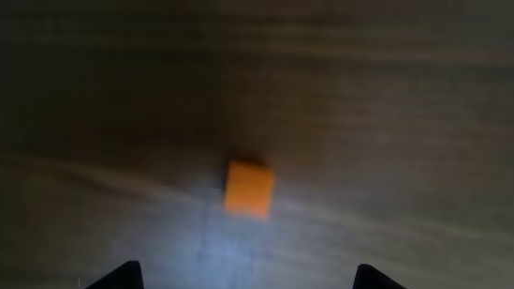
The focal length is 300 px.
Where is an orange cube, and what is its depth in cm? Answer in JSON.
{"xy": [250, 189], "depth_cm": 17.4}
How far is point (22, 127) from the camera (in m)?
0.186
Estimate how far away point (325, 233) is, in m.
0.205
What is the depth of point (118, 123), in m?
0.189
